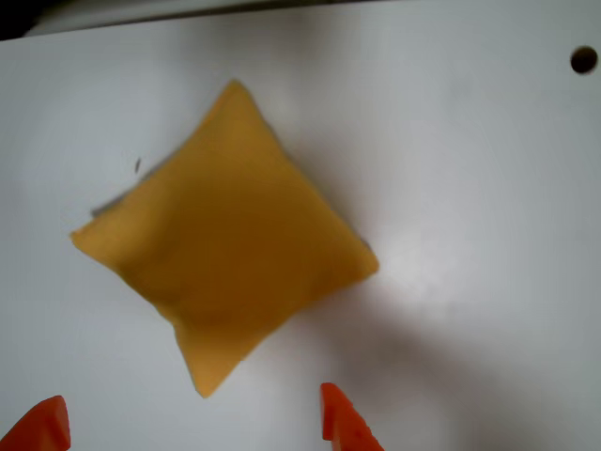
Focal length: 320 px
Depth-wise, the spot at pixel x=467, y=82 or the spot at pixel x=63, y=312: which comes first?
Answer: spot at pixel x=467, y=82
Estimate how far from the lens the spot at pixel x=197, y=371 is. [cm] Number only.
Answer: 16.2
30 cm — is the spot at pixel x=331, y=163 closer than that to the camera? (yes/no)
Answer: Yes.
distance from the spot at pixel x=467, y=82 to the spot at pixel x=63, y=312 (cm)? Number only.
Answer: 21.6
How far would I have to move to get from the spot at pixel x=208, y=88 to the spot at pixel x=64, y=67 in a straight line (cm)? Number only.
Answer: 6.7
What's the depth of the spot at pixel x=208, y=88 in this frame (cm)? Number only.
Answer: 14.2
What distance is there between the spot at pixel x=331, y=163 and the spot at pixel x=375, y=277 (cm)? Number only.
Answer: 5.5
